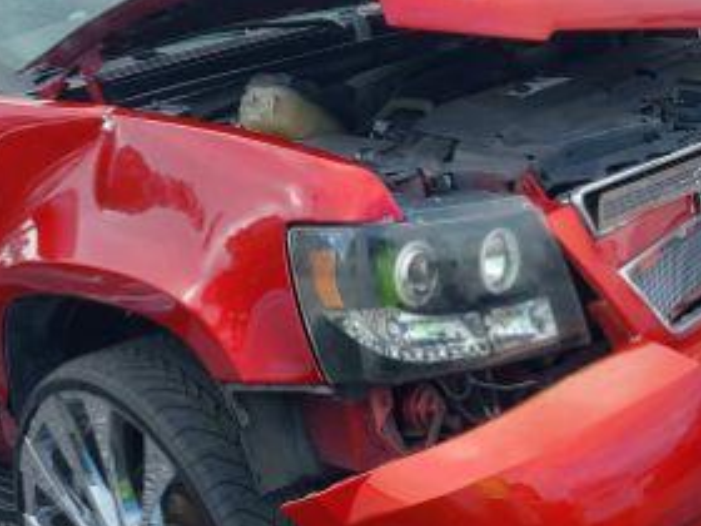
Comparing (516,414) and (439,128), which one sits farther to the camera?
(439,128)

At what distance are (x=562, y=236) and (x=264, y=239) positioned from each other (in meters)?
0.48

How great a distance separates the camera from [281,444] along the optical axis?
80.8 inches

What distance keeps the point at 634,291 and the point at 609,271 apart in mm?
56

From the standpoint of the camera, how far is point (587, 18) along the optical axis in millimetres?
2126

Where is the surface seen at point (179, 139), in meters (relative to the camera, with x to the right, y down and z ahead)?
(-0.30, -0.21, 2.18)

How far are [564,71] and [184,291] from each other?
3.21 ft

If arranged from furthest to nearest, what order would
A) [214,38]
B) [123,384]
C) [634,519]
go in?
[214,38], [123,384], [634,519]

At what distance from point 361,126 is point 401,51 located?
10.5 inches

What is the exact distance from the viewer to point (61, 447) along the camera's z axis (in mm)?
2488

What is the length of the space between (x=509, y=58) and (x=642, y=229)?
1.91 ft

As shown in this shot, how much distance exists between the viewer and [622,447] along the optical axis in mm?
1854

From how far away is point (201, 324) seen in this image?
205cm

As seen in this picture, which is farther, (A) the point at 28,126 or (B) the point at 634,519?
(A) the point at 28,126

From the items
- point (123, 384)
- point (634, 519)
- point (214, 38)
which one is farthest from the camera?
point (214, 38)

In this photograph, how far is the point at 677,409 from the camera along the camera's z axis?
6.28 ft

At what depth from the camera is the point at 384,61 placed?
2.62 m

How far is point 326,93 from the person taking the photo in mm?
2468

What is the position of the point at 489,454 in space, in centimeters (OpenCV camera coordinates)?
(20, 28, 183)

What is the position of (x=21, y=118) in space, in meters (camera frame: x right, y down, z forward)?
(-0.65, -0.28, 2.48)

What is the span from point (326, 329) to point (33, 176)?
0.81 m

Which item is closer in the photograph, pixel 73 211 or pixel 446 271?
pixel 446 271

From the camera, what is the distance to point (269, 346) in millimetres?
1990
